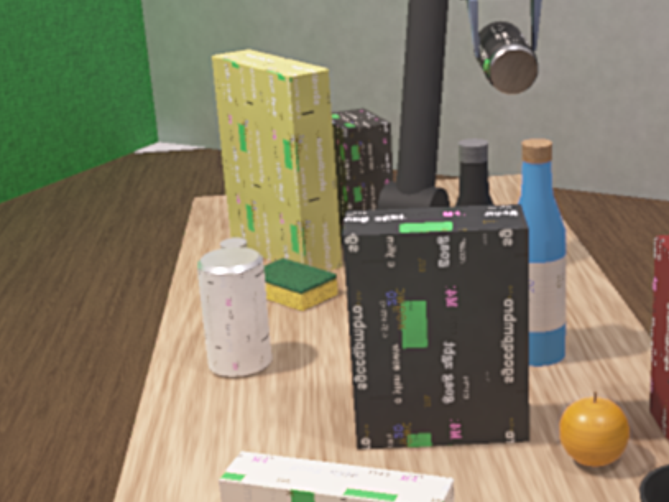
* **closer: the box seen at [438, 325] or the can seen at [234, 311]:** The box
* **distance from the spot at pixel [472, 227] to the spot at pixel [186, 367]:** 401 millimetres
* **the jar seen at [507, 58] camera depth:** 1354 millimetres
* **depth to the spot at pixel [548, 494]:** 881 millimetres
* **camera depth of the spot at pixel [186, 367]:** 1150 millimetres
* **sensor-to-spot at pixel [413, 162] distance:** 1198 millimetres
